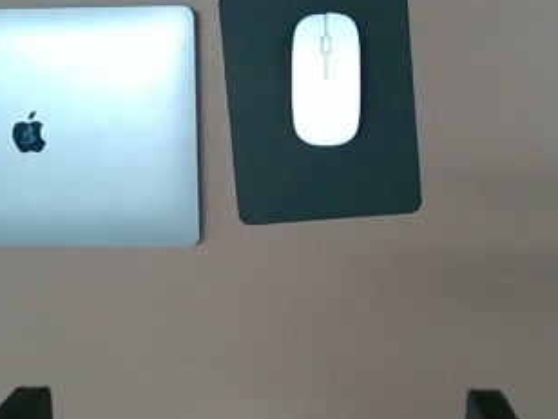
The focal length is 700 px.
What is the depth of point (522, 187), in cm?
62.4
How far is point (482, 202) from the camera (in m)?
0.626
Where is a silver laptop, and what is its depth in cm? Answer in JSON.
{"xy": [20, 126], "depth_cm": 62.5}
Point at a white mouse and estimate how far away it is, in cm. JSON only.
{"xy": [327, 44], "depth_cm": 60.0}
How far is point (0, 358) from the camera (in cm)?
65.7
